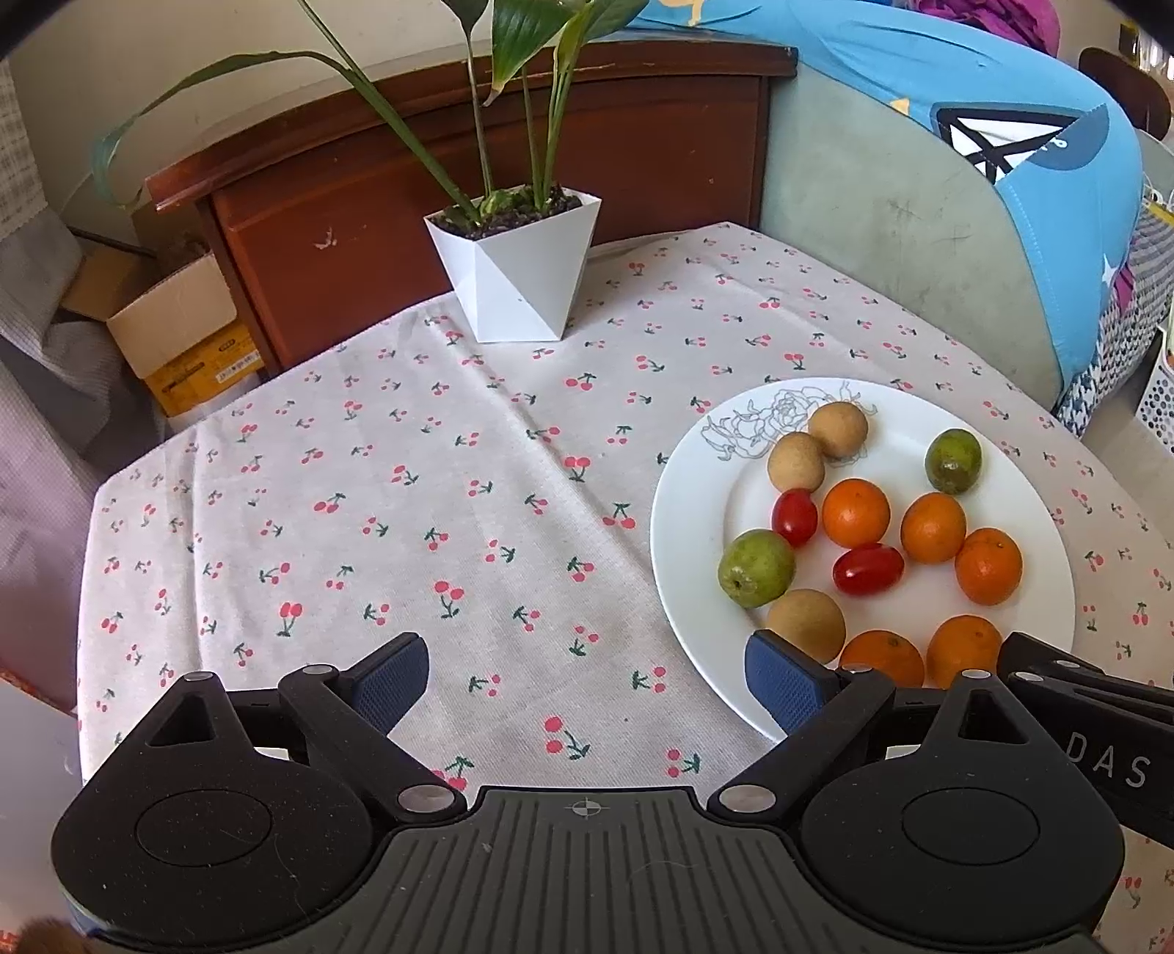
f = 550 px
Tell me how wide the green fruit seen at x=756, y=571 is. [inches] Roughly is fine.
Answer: 1 inch
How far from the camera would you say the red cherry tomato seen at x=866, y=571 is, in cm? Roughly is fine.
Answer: 19 centimeters
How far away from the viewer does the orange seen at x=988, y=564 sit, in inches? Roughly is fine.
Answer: 7 inches
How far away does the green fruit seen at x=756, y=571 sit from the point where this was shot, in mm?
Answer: 186 millimeters
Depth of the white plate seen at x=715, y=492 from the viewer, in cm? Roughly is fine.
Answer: 23 centimeters
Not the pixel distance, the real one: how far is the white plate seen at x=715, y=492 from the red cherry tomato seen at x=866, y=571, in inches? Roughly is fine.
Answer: 3 inches
